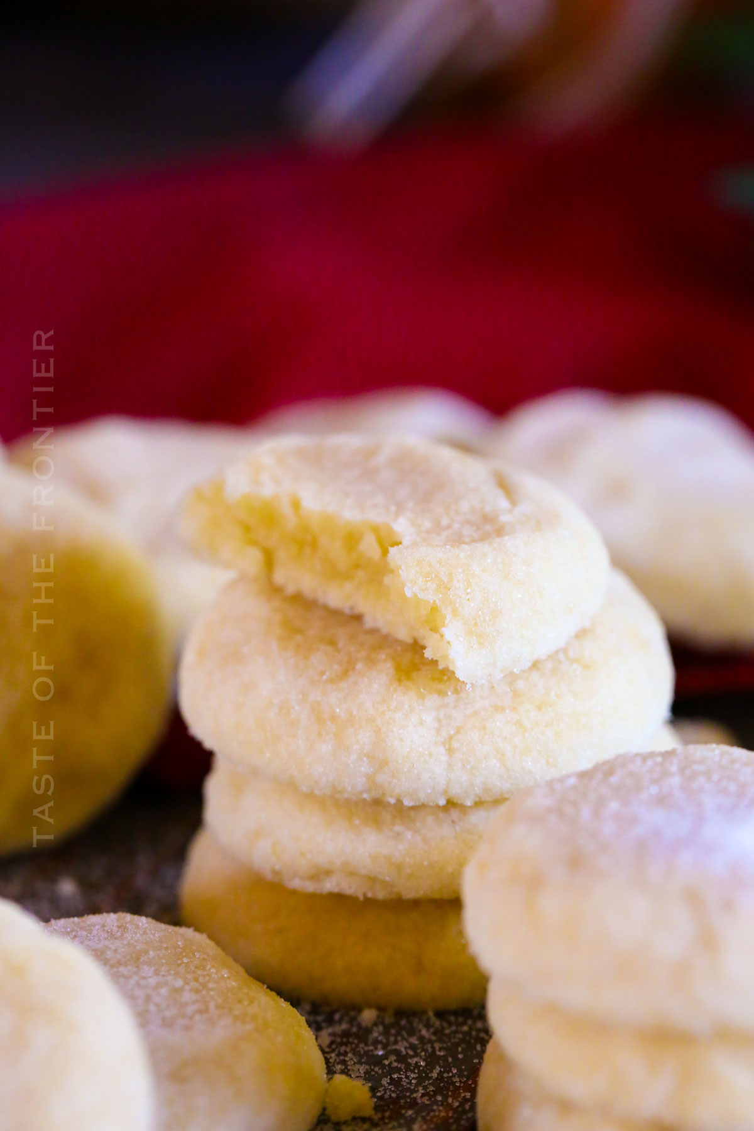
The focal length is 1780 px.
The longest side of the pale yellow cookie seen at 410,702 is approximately 6.0 cm.
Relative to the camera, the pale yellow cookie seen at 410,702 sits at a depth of 21.4 cm.
